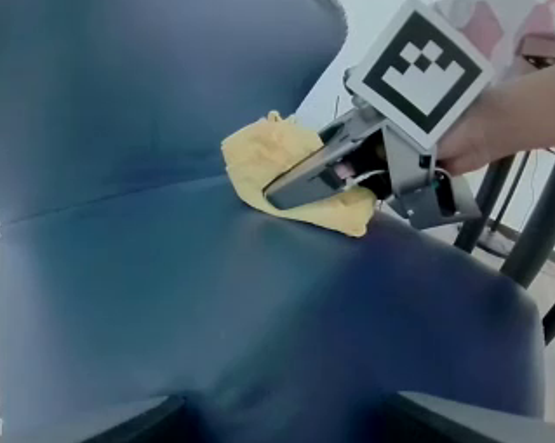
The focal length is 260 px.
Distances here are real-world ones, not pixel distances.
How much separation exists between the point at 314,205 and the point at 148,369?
0.182 metres

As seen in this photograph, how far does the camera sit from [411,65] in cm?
12.9

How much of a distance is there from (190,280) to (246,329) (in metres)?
0.053

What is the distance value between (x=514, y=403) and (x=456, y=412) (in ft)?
0.353

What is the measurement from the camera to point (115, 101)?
0.224m

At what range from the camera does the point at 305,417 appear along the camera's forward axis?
8.9 centimetres

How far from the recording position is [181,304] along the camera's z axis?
141 millimetres

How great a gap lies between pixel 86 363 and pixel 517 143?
1.013 ft

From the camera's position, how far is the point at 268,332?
5.11 inches

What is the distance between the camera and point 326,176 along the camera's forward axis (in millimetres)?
194

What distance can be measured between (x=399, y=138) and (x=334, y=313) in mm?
113

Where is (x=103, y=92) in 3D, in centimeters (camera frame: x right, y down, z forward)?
(-15.7, -12.3, 21.2)

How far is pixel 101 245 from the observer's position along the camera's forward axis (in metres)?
0.181

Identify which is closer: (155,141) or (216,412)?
(216,412)

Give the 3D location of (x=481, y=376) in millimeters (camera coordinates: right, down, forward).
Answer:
(119, 85, 110)

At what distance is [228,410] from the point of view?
0.090 m

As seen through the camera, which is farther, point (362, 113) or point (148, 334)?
point (362, 113)

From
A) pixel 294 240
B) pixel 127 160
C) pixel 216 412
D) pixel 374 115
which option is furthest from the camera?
pixel 127 160

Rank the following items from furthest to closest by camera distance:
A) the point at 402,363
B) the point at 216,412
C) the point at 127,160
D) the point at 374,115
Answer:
1. the point at 127,160
2. the point at 374,115
3. the point at 402,363
4. the point at 216,412

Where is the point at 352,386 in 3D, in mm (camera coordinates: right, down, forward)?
(35, 77, 104)

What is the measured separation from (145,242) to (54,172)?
0.119 meters

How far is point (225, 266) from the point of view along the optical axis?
0.176 metres

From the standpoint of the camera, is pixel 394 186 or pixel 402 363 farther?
pixel 394 186
